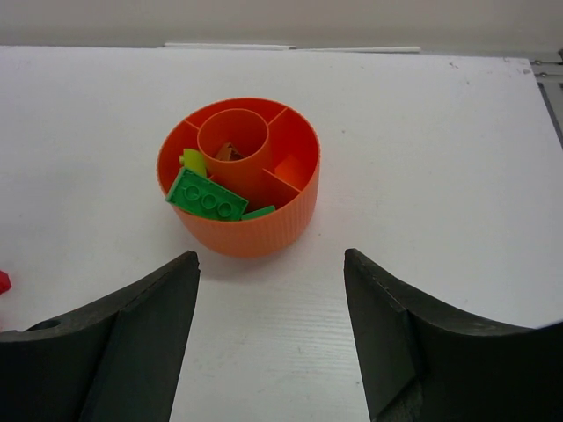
(1) Judging by the photo, are the gripper fingertips left of the central cup seen at <241, 127> or right of it?
Solution: Right
(2) Would the gripper's fingertips need to travel more than 45cm in a straight line to reach the orange divided bowl seen at <282, 163>? Return a boolean.
Solution: False
(3) If the gripper moves 40cm straight forward, do its fingertips overshoot the position level with the central cup seen at <241, 127>? Return a boolean.
Solution: True
